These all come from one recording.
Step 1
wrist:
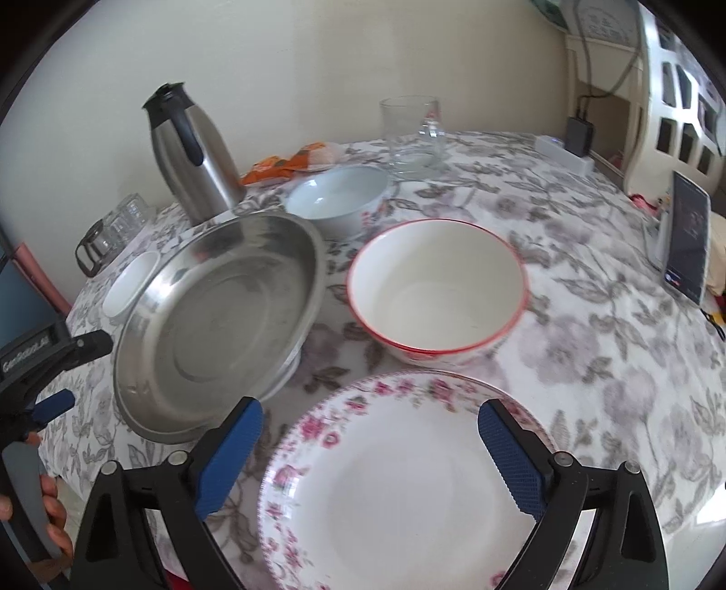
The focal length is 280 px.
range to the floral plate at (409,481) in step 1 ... 150 millimeters
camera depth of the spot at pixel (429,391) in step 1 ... 168 millimeters
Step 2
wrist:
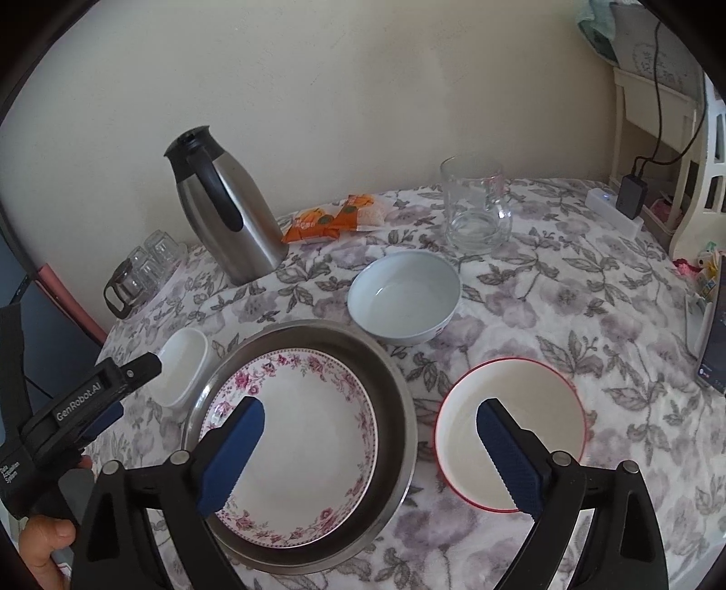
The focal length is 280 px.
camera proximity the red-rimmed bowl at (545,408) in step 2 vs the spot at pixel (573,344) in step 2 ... the red-rimmed bowl at (545,408) in step 2
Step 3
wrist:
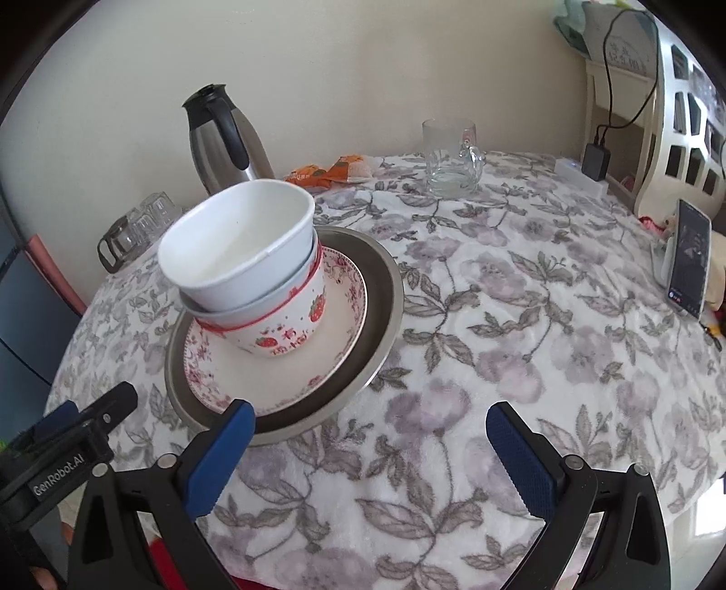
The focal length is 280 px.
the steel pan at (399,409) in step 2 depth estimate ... 194 millimeters
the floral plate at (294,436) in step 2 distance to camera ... 235 millimeters
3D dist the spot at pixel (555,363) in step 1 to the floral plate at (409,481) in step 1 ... 136 millimeters
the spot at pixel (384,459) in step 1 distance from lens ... 161 millimeters
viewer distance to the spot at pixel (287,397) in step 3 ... 193 millimeters
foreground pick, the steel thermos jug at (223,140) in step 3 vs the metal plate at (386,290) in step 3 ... the metal plate
